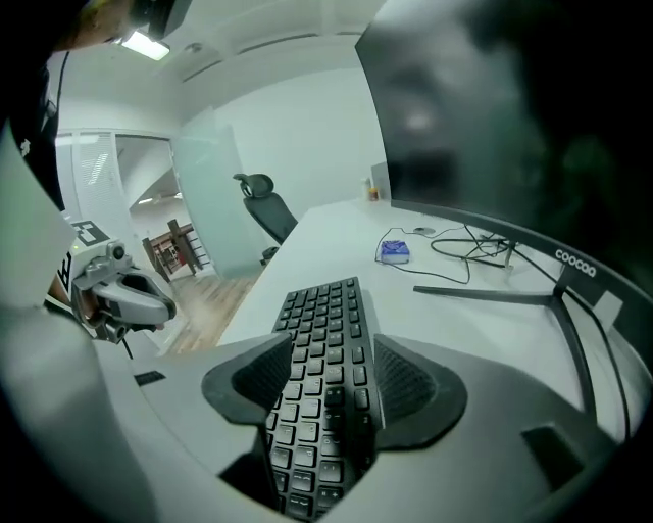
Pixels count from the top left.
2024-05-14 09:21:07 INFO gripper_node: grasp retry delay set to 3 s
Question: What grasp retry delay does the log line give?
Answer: The grasp retry delay is set to 3 s.

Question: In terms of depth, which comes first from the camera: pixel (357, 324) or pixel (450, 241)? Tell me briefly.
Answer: Of the two, pixel (357, 324) and pixel (450, 241), the one nearest the camera is pixel (357, 324).

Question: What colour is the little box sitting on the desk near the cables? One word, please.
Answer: Blue

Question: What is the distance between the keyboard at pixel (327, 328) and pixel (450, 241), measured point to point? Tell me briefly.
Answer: The direct distance between the keyboard at pixel (327, 328) and pixel (450, 241) works out to 14.5 in.

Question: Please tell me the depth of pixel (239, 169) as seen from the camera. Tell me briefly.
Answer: The range from the camera to pixel (239, 169) is 68.9 in.

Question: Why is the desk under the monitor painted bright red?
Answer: It isn't red; the desk is white.

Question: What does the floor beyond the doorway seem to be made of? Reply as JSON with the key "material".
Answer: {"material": "wood"}

